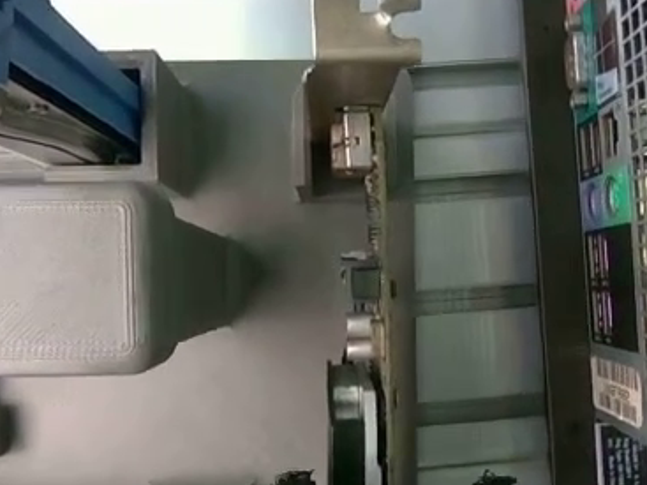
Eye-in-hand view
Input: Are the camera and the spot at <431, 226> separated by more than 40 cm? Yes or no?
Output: no
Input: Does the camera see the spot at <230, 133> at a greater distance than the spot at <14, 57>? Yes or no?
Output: yes
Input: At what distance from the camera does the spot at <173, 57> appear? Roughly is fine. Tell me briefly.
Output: Roughly 25 cm from the viewpoint.
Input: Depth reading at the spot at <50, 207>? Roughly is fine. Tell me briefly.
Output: Roughly 10 cm.
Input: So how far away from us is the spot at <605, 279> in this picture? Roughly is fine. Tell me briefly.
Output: 21 cm.
